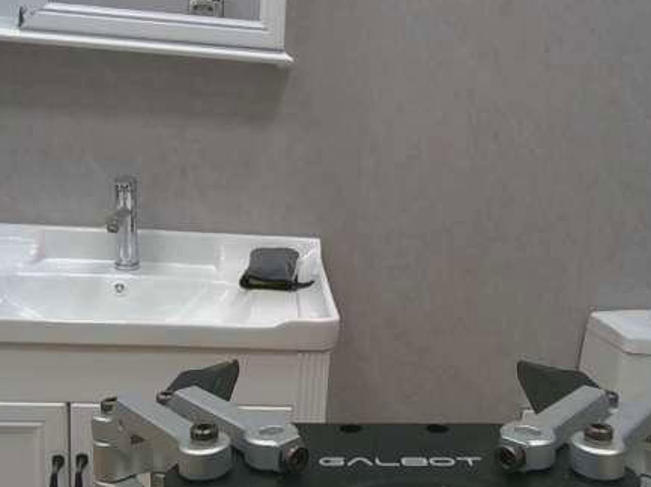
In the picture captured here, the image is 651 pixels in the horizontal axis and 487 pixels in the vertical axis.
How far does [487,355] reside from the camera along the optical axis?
1.470m

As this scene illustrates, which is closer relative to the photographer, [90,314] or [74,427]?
[74,427]

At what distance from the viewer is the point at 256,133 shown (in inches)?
51.01

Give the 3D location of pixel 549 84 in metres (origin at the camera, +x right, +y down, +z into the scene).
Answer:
(0.523, -0.371, 1.344)

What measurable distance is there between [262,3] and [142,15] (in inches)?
8.95

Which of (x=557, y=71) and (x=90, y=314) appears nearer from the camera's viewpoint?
(x=90, y=314)

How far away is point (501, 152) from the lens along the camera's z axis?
136.6 centimetres

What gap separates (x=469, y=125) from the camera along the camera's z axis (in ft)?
4.411

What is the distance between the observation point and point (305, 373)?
92.6 centimetres

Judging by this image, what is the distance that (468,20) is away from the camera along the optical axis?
129.4 cm

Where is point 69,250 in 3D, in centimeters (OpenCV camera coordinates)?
(-54.7, 1.4, 128.2)

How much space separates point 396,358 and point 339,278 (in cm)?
25.4

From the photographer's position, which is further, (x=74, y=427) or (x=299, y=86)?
(x=299, y=86)

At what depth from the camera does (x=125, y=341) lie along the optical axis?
34.45 inches

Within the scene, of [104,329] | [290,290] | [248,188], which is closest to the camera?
[104,329]

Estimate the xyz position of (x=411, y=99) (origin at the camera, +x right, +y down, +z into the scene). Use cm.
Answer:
(19.4, -32.4, 131.7)

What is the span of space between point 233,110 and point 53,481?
2.559ft

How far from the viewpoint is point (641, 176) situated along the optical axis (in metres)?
1.413

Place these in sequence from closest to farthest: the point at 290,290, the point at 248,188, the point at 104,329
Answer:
the point at 104,329
the point at 290,290
the point at 248,188

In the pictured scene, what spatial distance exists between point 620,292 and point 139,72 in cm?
126.6

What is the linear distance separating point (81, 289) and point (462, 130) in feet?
2.921

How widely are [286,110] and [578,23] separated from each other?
70.3 centimetres

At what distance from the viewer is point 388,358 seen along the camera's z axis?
144.1 centimetres
